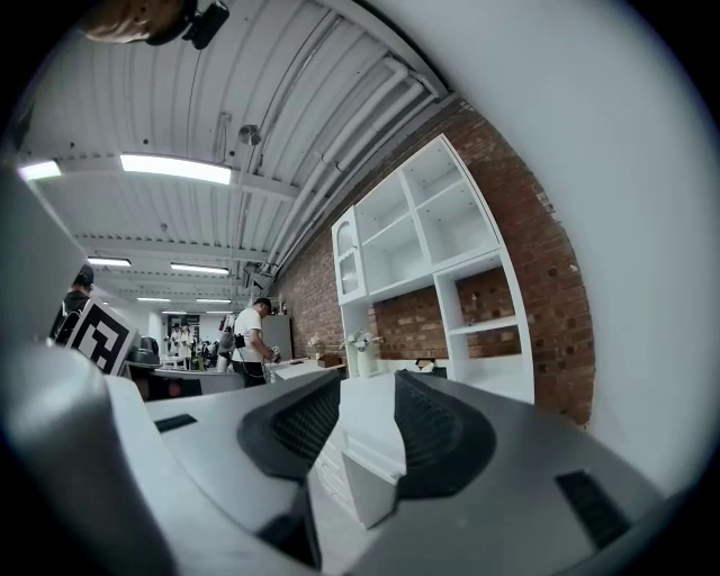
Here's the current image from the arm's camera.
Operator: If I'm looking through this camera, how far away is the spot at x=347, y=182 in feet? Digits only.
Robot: 5.2
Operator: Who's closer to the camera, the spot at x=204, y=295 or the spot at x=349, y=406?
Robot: spot at x=349, y=406
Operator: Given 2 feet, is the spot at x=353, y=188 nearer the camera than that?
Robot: no
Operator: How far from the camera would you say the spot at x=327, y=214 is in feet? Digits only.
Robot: 6.8
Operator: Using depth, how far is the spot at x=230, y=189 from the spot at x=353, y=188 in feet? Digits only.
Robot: 5.3
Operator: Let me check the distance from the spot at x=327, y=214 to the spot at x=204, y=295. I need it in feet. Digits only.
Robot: 12.6
